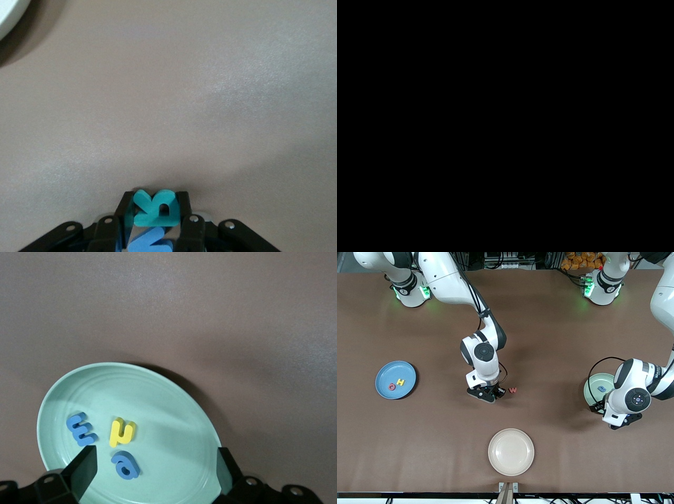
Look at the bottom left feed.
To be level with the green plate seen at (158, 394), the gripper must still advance 3.9 centimetres.
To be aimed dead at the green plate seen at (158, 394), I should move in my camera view up.
